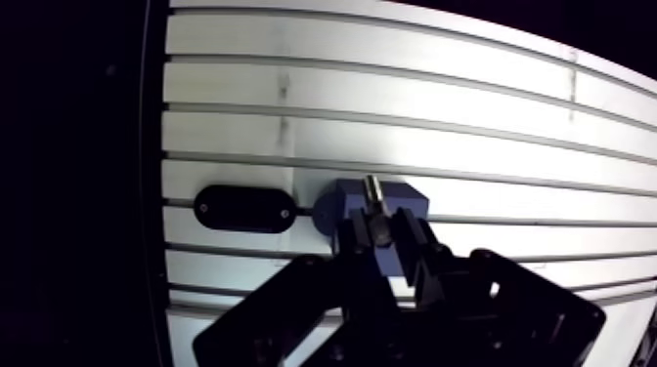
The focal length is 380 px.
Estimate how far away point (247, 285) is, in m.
0.399
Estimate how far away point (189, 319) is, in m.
0.391
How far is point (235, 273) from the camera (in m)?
0.395
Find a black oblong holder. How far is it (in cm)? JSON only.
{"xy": [234, 208], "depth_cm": 36.6}
